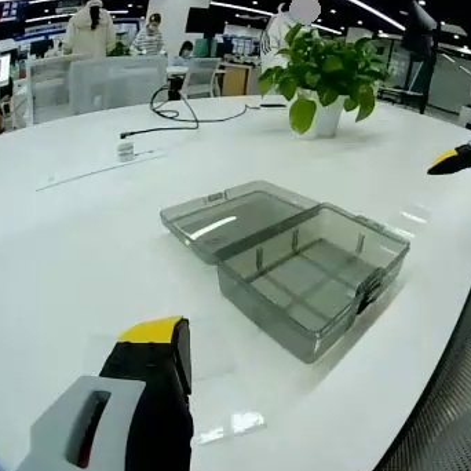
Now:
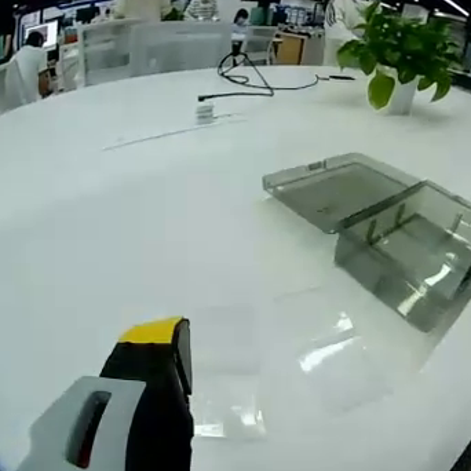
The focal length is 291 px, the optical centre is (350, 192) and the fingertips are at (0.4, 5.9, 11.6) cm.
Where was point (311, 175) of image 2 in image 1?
[210, 207]
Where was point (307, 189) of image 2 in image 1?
[204, 221]
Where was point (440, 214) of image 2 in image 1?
[342, 236]
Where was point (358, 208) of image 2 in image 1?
[239, 238]
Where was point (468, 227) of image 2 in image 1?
[373, 248]
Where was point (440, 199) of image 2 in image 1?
[340, 221]
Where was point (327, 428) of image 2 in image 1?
[202, 459]
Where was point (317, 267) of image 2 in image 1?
[203, 300]
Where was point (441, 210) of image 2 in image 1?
[343, 232]
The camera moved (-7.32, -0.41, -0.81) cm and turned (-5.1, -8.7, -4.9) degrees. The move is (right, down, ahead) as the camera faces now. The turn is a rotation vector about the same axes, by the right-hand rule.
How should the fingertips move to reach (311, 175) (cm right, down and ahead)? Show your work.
Same point in image 1: (210, 207)
Lens distortion: too large to triangulate
Estimated depth ≈ 35.9 cm
Right of the camera = (x - centre x) · depth / focal length = (311 - 350) · 35.9 / 291 = -4.8 cm
Down from the camera = (y - centre y) · depth / focal length = (175 - 192) · 35.9 / 291 = -2.1 cm
Offset = (right, down, depth) - fingertips = (-4.8, -2.1, 35.9) - (0.4, 5.9, 11.6) = (-5.2, -8.0, 24.3) cm
Would closing now pinch that exact spot? no
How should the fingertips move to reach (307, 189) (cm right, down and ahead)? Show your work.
Same point in image 1: (204, 221)
Lens distortion: too large to triangulate
Estimated depth ≈ 32.8 cm
Right of the camera = (x - centre x) · depth / focal length = (307 - 350) · 32.8 / 291 = -4.8 cm
Down from the camera = (y - centre y) · depth / focal length = (189 - 192) · 32.8 / 291 = -0.3 cm
Offset = (right, down, depth) - fingertips = (-4.8, -0.3, 32.8) - (0.4, 5.9, 11.6) = (-5.2, -6.2, 21.2) cm
Would closing now pinch that exact spot? no
